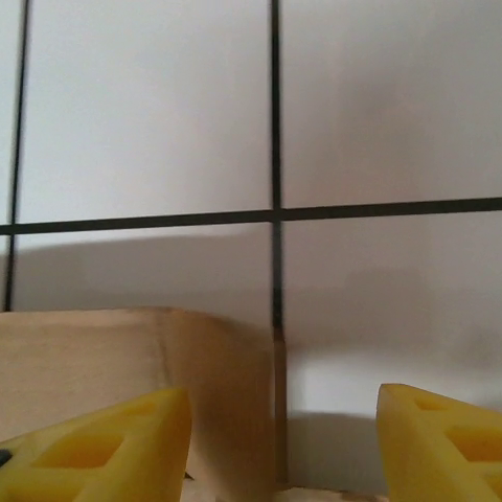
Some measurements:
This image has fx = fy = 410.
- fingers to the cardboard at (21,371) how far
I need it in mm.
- Approx. 101 millimeters.
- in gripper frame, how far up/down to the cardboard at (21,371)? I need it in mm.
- Down 26 millimeters.
